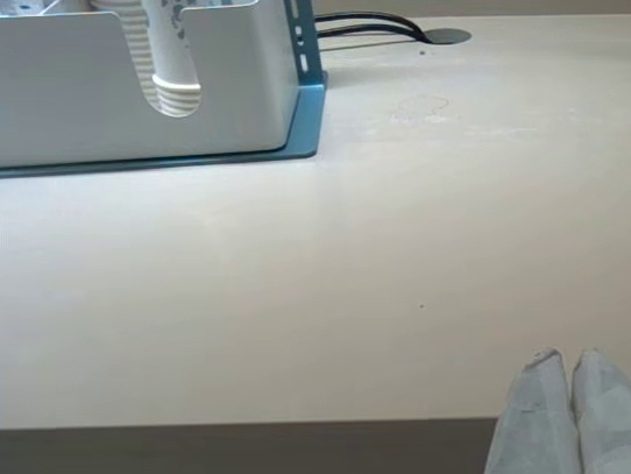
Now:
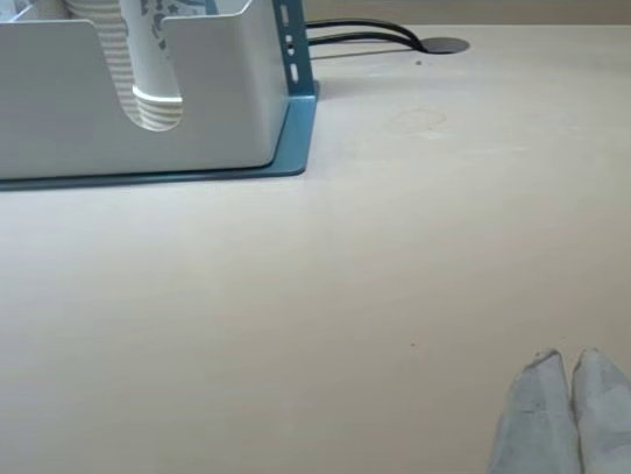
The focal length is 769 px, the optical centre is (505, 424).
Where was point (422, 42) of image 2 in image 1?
[425, 33]
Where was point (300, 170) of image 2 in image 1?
[311, 153]
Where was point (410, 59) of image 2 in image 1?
[414, 50]
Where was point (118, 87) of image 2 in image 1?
[139, 77]
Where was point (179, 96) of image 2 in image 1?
[197, 83]
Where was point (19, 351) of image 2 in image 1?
[55, 317]
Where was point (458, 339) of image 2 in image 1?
[462, 300]
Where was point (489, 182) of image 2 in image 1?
[491, 160]
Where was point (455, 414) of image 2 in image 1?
[461, 365]
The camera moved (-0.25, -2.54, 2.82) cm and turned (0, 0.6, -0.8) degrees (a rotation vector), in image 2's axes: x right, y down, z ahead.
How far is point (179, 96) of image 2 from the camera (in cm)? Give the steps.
Match in image 1: (197, 83)
Lens distortion: small
Without the rotation = (197, 83) rotated by (0, -0.6, 0.8) degrees = (192, 77)
Parallax in y = 77 - 96 = -19 px
Pixels from centre = 77 - 424 = -347 px
Depth = (focal length * move down - pixels from centre * move ahead) / parallax = (769 * (-2.54) - (-347) * 2.82) / (-19) = (-1953.26 - (-978.54)) / (-19) = -974.72 / (-19) = 51.3 cm
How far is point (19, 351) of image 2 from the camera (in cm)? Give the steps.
Match in image 1: (55, 317)
Lens distortion: small
Without the rotation = (55, 317) rotated by (0, -0.6, 0.8) degrees = (46, 310)
Parallax in y = 310 - 351 = -41 px
Pixels from centre = 310 - 424 = -114 px
Depth = (focal length * move down - pixels from centre * move ahead) / parallax = (769 * (-2.54) - (-114) * 2.82) / (-41) = (-1953.26 - (-321.48)) / (-41) = -1631.78 / (-41) = 39.8 cm
